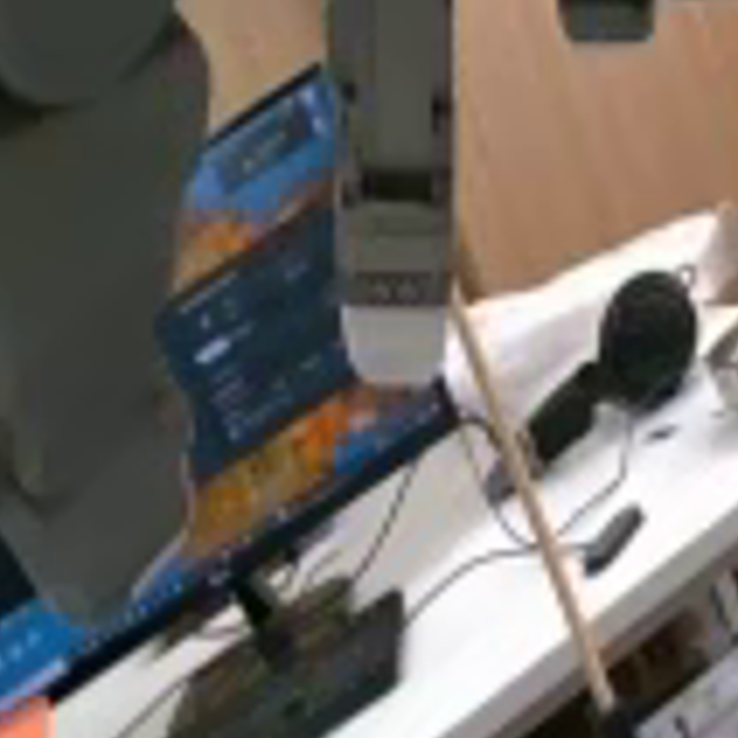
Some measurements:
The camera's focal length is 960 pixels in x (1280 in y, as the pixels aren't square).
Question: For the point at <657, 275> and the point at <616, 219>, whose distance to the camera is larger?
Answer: point at <616, 219>

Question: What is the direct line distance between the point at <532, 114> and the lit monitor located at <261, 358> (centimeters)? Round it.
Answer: 171

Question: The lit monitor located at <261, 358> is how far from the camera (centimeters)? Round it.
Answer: 100

